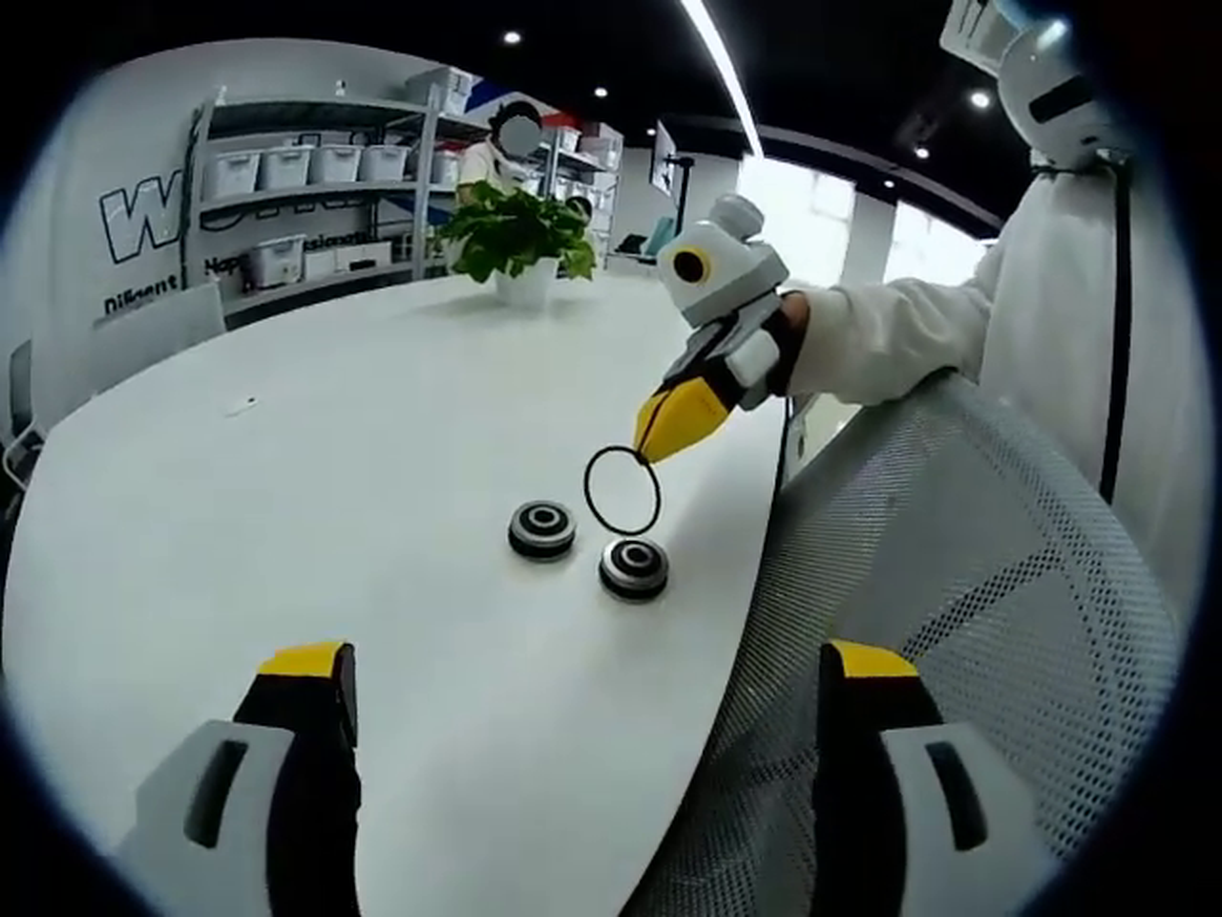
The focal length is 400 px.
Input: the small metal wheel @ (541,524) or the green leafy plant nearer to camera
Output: the small metal wheel
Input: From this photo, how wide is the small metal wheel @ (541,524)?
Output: 0.043 m
